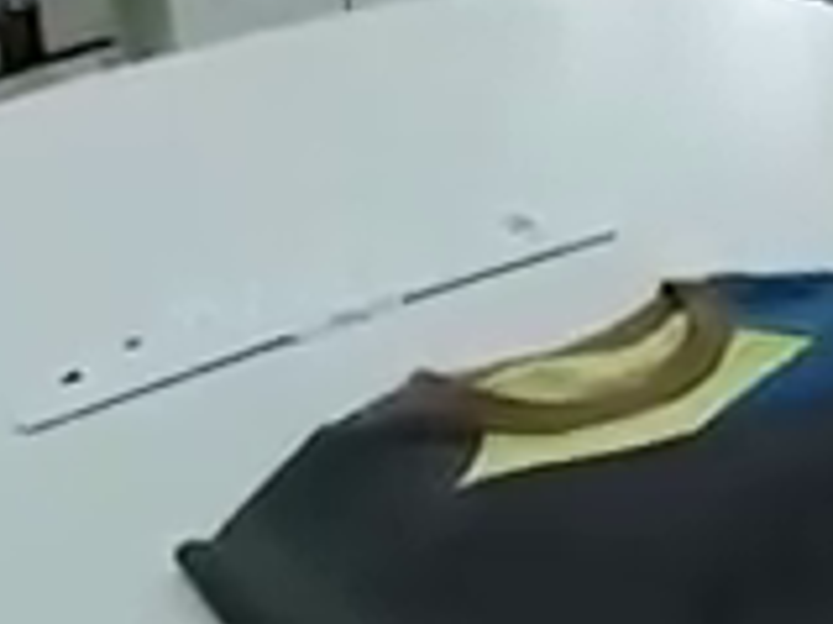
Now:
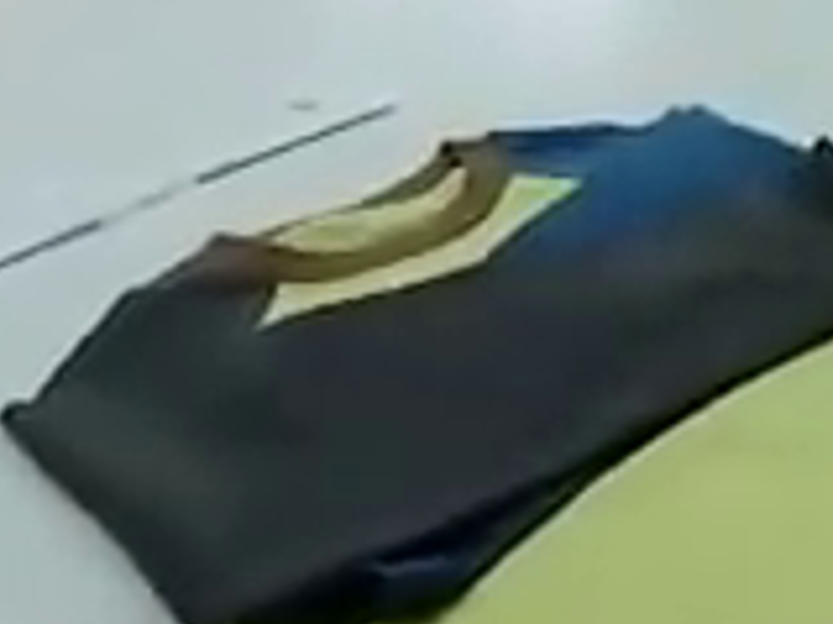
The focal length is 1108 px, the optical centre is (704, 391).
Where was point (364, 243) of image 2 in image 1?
[576, 396]
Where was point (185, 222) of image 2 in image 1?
[386, 348]
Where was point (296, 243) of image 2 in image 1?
[503, 389]
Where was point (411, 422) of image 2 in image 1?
[623, 614]
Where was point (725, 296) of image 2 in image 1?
out of view
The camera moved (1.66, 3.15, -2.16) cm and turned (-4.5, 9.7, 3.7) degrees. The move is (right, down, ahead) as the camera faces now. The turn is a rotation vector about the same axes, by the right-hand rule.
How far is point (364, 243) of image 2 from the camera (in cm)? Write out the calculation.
In image 1: (576, 396)
Lens distortion: too large to triangulate
Depth by eye ≈ 40.6 cm
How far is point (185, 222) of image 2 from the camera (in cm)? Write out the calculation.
In image 1: (386, 348)
Lens distortion: too large to triangulate
Depth by eye ≈ 42.5 cm
